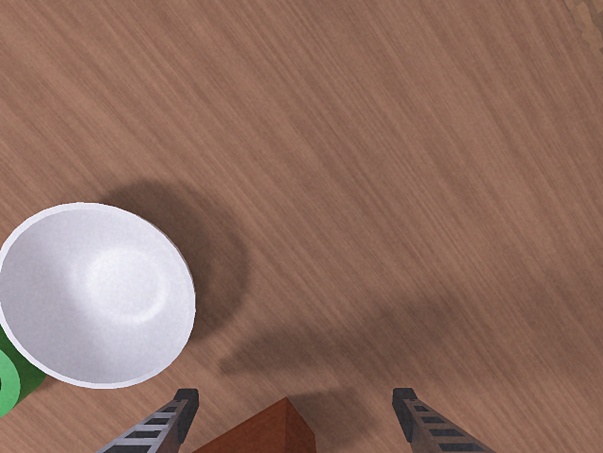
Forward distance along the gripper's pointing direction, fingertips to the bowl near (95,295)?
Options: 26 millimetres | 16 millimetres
16 millimetres
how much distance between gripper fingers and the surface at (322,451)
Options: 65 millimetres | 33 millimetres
65 millimetres
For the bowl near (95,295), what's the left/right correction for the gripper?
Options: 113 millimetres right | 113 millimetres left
113 millimetres left
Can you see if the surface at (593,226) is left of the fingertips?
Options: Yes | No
No
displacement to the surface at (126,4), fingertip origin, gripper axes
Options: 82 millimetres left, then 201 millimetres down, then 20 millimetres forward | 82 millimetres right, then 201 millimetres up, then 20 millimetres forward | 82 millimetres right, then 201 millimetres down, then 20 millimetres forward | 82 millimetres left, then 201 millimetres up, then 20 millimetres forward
82 millimetres left, then 201 millimetres up, then 20 millimetres forward
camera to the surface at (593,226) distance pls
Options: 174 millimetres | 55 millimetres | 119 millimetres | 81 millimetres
174 millimetres
